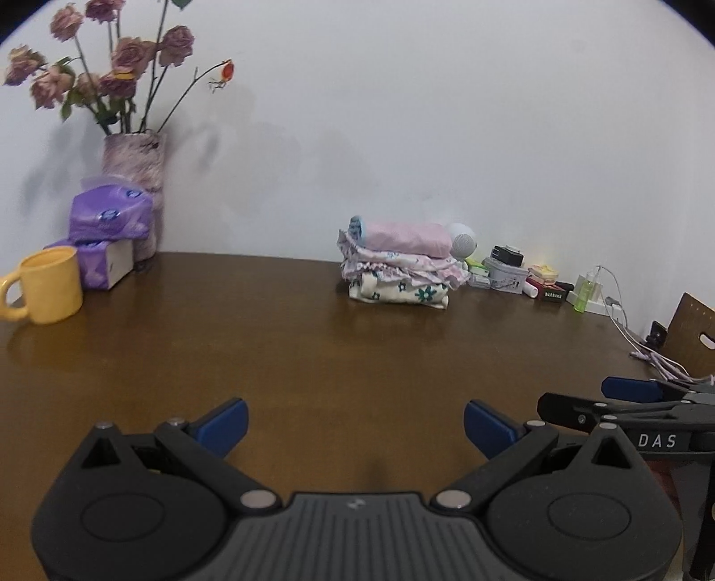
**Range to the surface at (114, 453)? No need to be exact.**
0.07m from the camera.

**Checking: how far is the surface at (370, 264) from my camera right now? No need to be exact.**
Somewhere near 0.50m.

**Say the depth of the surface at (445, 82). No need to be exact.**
0.58m, roughly.

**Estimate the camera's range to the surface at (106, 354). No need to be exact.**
The camera is 0.28m from the surface at (106, 354).

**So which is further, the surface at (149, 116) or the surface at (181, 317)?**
The surface at (149, 116), by depth.

